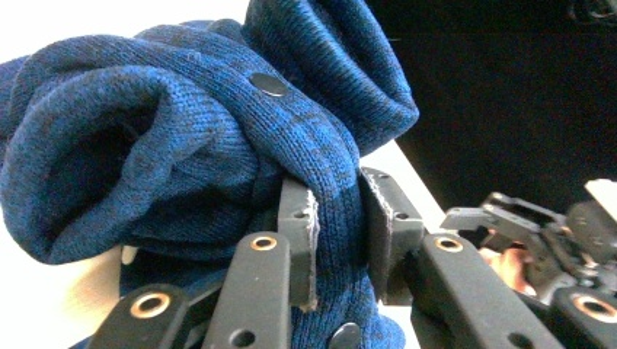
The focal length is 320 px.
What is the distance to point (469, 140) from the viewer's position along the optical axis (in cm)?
114.8

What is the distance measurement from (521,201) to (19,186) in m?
0.355

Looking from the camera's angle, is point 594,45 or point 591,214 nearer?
point 591,214

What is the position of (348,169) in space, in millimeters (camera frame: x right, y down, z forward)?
(12, -2, 96)

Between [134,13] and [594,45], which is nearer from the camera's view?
[134,13]

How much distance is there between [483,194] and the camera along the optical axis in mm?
1198

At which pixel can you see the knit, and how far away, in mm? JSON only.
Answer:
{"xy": [335, 218], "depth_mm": 93}

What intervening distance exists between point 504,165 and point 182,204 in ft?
4.124

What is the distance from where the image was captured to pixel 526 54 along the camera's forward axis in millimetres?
981

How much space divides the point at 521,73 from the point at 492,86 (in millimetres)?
87

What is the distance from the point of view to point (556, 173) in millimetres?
1046

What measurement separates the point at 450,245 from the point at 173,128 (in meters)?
0.075

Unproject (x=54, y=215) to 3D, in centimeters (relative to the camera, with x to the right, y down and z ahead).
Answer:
(-7.5, 1.2, 9.2)

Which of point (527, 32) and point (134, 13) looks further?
point (527, 32)

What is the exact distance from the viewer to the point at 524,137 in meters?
1.060

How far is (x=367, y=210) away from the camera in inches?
3.76

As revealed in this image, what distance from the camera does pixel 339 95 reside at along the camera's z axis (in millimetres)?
117

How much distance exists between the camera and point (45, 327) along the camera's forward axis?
0.478 feet
